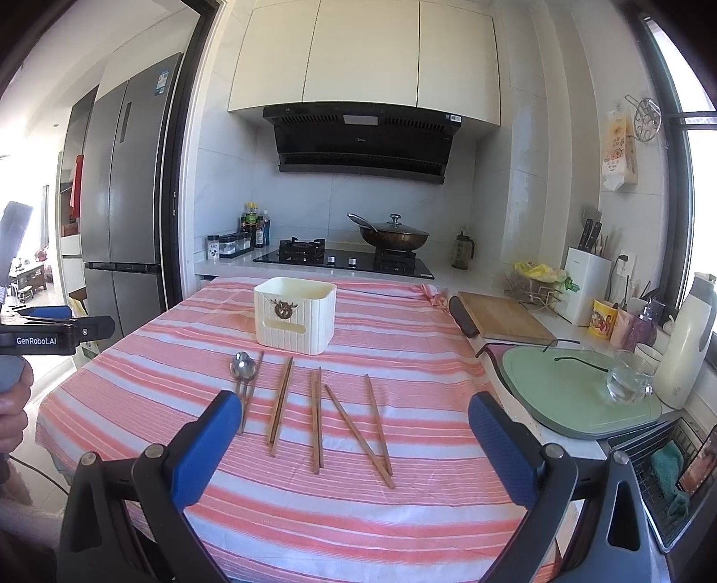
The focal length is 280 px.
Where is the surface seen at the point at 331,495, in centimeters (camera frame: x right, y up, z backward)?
(-2.6, -21.4, -26.5)

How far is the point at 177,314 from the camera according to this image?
0.688 m

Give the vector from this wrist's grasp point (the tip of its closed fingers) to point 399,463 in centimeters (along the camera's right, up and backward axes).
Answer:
(5.9, -16.7, -19.2)

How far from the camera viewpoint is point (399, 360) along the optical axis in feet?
1.882

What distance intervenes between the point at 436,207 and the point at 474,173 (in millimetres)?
306

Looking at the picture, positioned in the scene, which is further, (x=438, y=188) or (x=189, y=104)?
(x=438, y=188)

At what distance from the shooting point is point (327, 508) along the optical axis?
247mm

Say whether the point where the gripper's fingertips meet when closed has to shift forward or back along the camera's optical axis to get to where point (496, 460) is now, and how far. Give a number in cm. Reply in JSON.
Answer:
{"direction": "back", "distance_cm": 4.8}

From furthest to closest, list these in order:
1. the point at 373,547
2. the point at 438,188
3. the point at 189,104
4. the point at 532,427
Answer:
the point at 438,188, the point at 189,104, the point at 532,427, the point at 373,547

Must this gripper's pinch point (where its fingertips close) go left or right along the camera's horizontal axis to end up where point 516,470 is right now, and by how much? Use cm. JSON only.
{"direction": "right", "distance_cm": 5.2}

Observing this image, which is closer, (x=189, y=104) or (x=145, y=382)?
(x=145, y=382)

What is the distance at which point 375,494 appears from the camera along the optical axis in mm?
272

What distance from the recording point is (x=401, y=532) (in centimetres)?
22.0

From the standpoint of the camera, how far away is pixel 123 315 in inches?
44.04

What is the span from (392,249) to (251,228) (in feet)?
2.594

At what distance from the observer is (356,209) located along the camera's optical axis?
1457 millimetres

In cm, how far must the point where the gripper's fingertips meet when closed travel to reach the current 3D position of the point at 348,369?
40.8

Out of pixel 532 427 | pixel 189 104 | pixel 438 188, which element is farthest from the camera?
pixel 438 188

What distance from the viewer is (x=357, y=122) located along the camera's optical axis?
3.550ft

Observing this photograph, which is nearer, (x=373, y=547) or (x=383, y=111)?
(x=373, y=547)

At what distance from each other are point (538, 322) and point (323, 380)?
23.37 inches

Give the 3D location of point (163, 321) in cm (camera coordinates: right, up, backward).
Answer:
(-52.9, -3.1, -63.3)

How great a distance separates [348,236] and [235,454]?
53.52 inches

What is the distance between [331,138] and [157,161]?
0.837 meters

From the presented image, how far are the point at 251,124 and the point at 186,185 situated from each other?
663mm

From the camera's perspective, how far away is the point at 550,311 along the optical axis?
0.813m

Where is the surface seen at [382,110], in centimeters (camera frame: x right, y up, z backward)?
(12.2, 84.5, -93.9)
